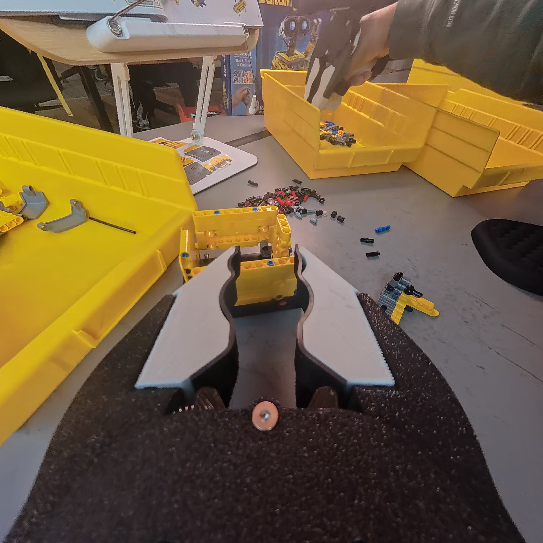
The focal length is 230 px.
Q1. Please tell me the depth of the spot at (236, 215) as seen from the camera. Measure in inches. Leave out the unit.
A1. 7.5

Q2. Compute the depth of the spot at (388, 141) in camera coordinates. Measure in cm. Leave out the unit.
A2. 44.5

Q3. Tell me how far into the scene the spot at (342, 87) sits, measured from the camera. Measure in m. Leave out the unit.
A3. 0.391

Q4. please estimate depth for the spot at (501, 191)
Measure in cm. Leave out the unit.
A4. 41.2

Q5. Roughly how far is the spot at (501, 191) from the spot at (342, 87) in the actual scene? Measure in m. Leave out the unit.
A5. 0.341

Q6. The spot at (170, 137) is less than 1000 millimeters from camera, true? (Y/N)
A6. Y

